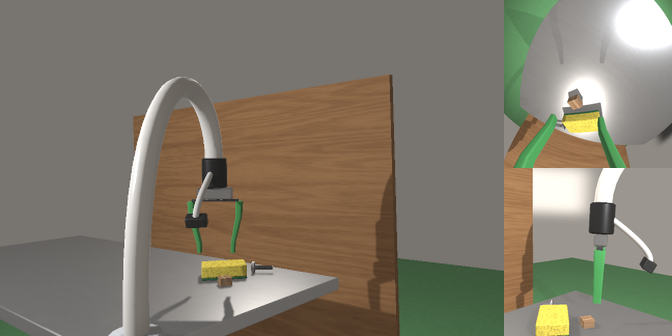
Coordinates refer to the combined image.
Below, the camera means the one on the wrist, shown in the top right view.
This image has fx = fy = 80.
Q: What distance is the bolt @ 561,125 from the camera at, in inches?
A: 9.3
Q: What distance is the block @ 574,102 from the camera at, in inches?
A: 7.0
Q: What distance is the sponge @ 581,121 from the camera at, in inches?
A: 7.5
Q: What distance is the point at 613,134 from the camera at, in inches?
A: 11.8
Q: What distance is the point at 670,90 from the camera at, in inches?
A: 7.4
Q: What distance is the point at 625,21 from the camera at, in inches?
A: 4.3
